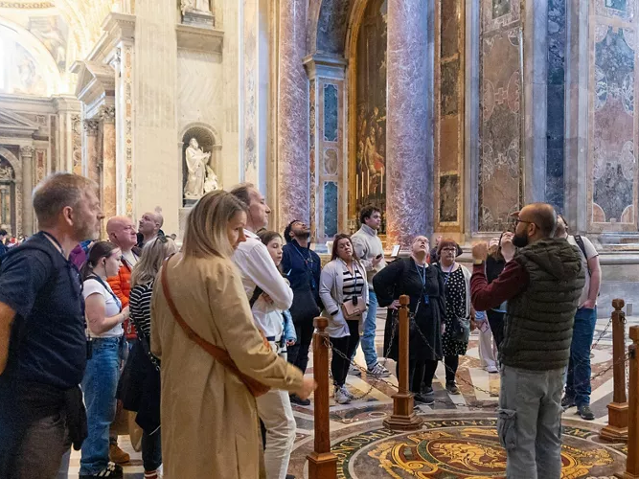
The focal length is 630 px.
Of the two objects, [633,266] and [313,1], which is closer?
[633,266]

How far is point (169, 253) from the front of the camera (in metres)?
3.76

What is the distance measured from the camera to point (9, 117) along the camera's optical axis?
101 ft

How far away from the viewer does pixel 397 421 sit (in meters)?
5.42

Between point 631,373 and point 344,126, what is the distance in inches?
500

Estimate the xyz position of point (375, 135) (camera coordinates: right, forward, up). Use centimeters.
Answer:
(138, 1576, 259)

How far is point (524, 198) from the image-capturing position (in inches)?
410

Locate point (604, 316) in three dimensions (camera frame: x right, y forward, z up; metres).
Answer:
(4.64, 10.44, -1.26)

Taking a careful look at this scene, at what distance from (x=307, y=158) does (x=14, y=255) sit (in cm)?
1322

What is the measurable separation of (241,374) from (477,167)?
9.67m

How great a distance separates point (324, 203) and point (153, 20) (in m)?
7.63

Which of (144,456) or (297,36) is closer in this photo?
(144,456)

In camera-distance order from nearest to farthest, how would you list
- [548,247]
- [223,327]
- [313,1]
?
[223,327] < [548,247] < [313,1]

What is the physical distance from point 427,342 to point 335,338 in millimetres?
943

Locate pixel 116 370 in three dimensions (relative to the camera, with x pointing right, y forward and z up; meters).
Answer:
(-1.42, 4.34, -0.91)

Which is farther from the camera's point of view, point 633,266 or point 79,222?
point 633,266

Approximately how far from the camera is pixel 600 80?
10499 mm

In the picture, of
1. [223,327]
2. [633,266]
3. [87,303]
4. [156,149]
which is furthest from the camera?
[156,149]

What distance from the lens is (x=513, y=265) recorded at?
346cm

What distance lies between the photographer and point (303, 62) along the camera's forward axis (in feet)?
51.2

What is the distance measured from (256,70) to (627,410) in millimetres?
13353

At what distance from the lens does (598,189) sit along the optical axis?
34.5 ft

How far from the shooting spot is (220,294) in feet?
8.15
